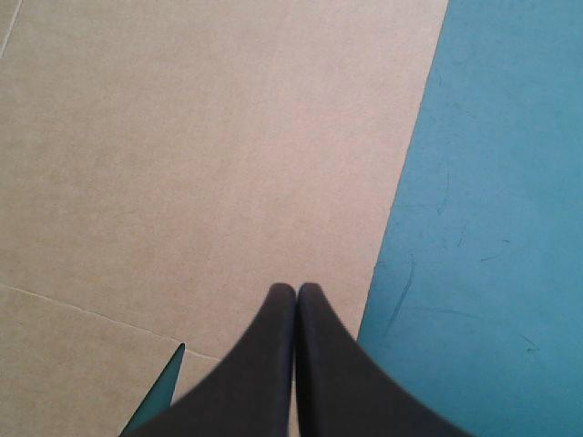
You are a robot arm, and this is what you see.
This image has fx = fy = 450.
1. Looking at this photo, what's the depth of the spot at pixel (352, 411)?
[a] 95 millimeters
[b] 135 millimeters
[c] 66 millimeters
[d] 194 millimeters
c
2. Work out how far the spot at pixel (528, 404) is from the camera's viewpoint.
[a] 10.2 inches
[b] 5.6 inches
a
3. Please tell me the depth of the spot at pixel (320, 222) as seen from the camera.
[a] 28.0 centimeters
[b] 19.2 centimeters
a
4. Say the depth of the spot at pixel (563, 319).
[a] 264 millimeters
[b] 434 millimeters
a
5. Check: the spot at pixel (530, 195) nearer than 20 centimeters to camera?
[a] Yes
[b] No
b
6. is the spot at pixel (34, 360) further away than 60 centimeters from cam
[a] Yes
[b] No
b
